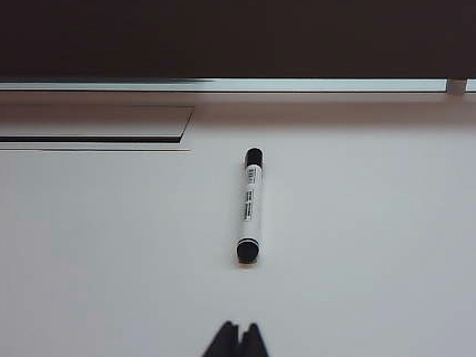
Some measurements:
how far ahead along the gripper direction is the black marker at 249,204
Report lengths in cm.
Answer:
25.0 centimeters
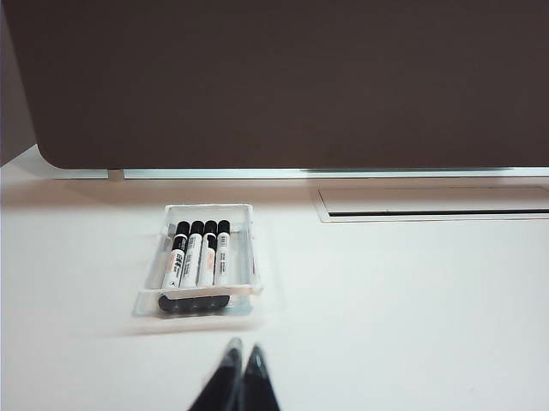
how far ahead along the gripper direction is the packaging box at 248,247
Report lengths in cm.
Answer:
28.1 centimeters
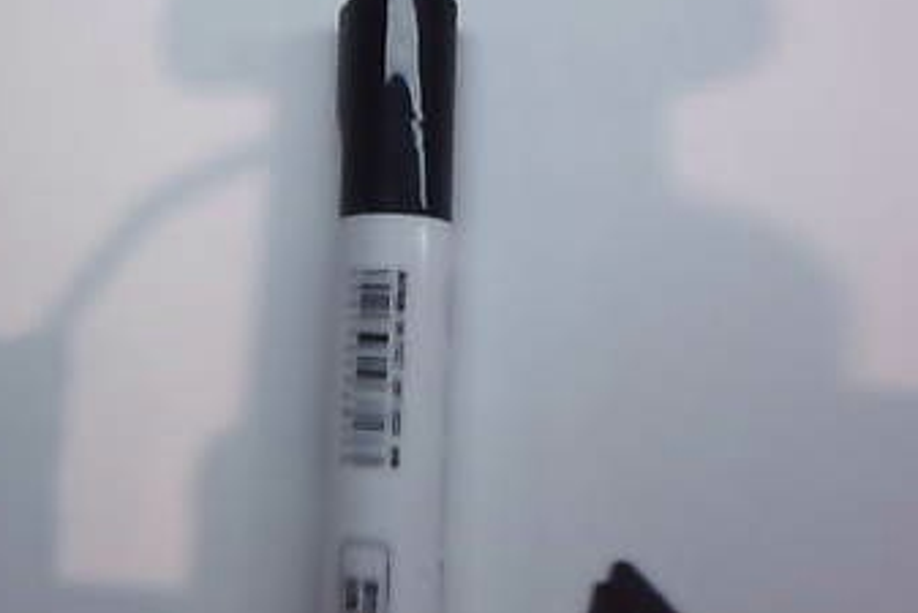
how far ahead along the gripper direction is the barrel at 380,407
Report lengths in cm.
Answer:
5.1 centimeters
